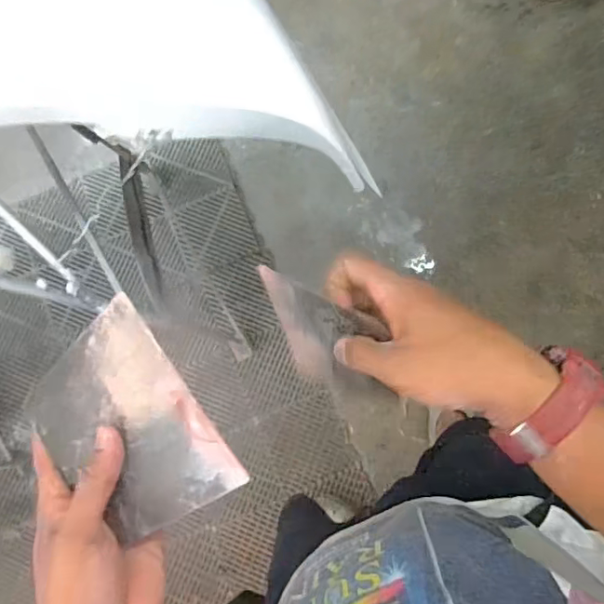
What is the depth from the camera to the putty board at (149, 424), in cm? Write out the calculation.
Edges: (76, 338), (194, 514)
Actual size parallel to the image plane ~ 13.6 cm
Apparent size = sqrt((194 - 76)**2 + (514 - 338)**2) = 212 px
Focal length ~ 550 px
Depth = focal length * actual size / apparent size = 550 * 13.6 / 212 = 35.3 cm
